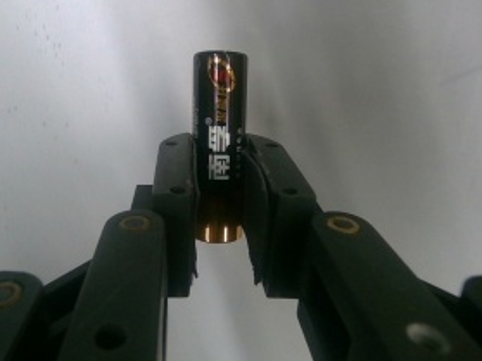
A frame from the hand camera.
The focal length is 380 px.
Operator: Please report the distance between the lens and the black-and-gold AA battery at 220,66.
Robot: 3.8 inches
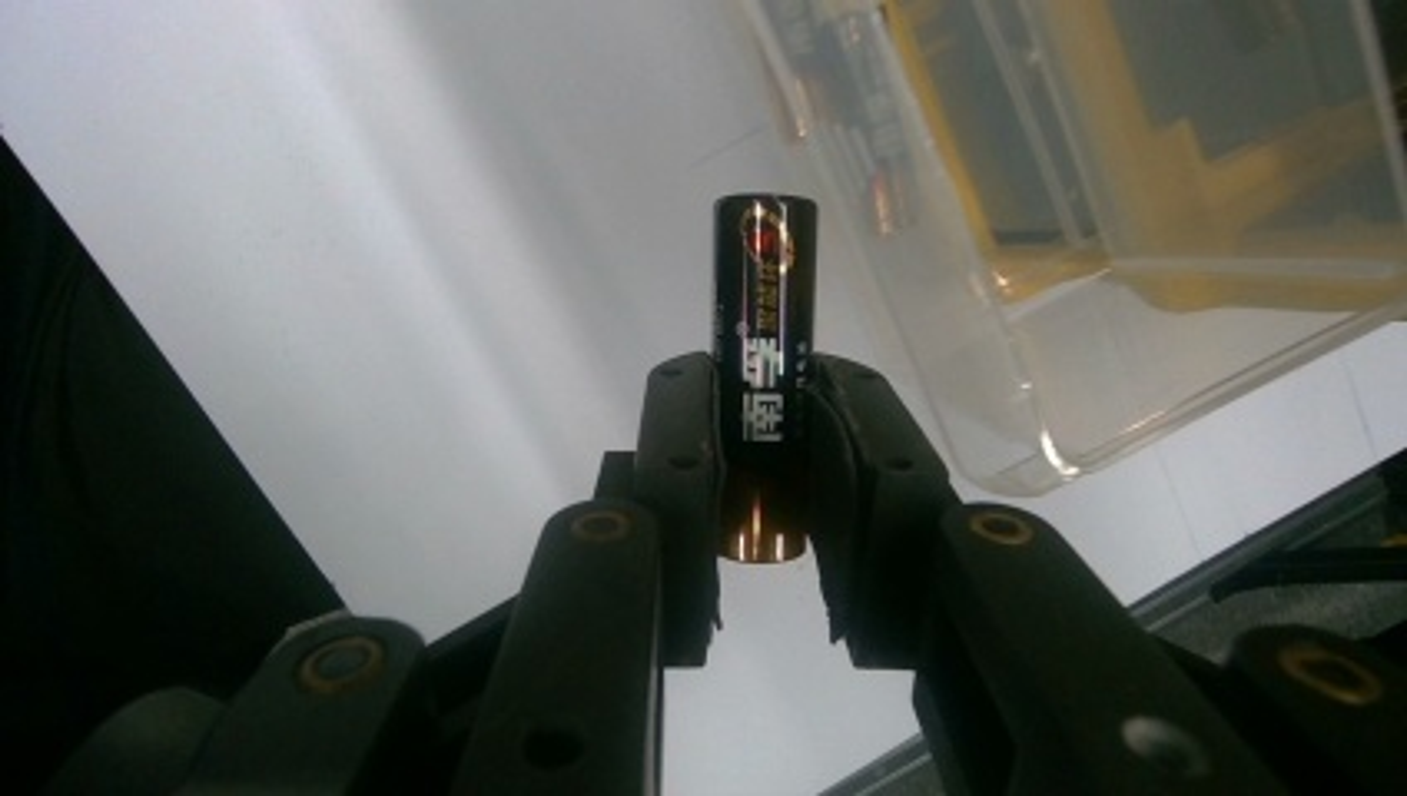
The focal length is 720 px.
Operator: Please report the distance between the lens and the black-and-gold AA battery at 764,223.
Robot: 3.9 inches
